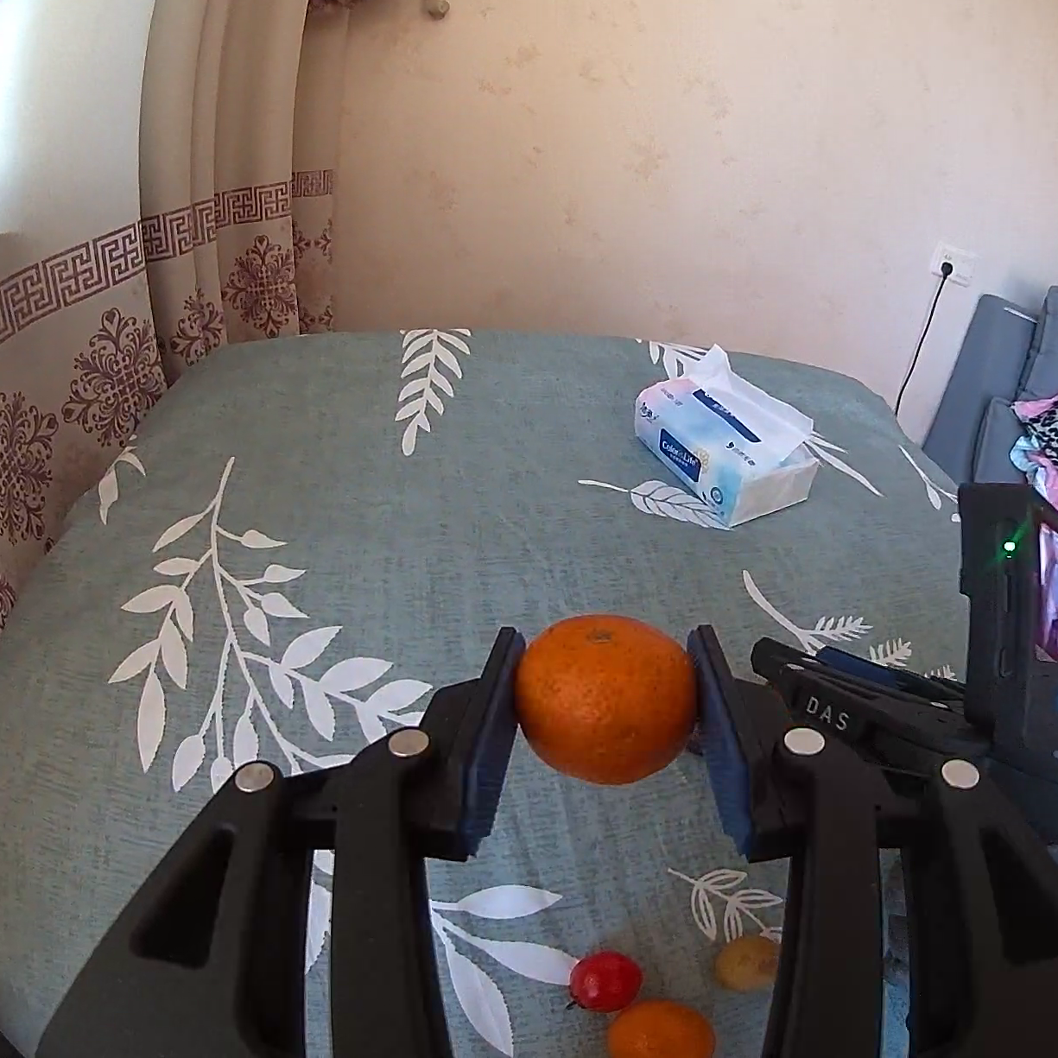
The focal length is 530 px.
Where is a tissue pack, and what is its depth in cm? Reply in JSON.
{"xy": [723, 449], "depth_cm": 36.7}
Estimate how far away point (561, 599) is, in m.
0.30
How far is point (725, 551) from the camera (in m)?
0.35
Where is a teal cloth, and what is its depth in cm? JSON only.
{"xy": [335, 541], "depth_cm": 29.7}
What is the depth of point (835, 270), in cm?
113.6
